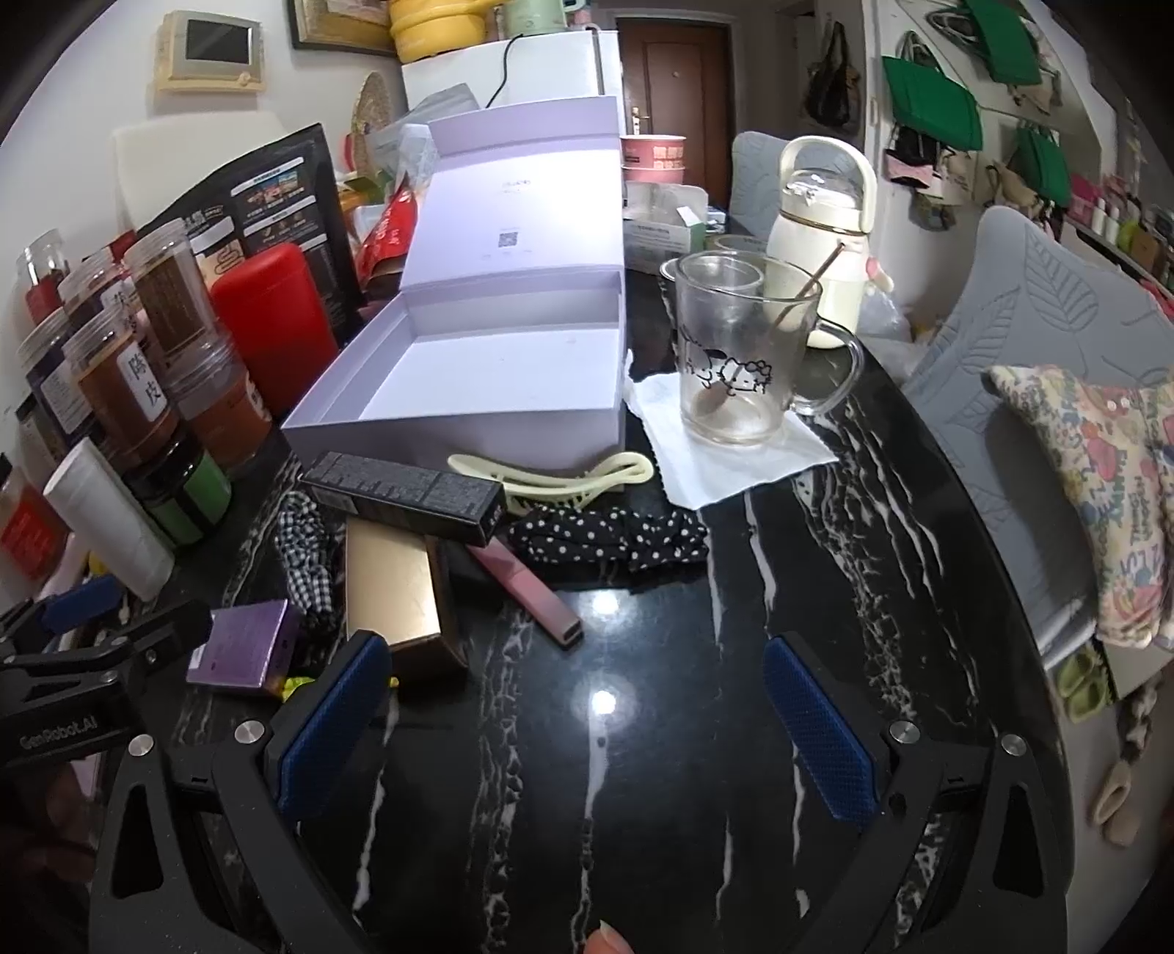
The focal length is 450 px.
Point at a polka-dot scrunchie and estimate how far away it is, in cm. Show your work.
Position in the image: (552, 534)
Opposite edges: (507, 535), (705, 542)
Apparent size = √((705 - 507)² + (542 - 535)²) = 198 px
Real size ≈ 9.8 cm
Depth = focal length · real size / apparent size = 450 · 9.8 / 198 = 22.3 cm
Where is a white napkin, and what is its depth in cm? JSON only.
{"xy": [698, 472], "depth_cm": 26.7}
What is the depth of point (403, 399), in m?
0.350
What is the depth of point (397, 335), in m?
0.393
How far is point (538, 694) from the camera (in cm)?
18.7
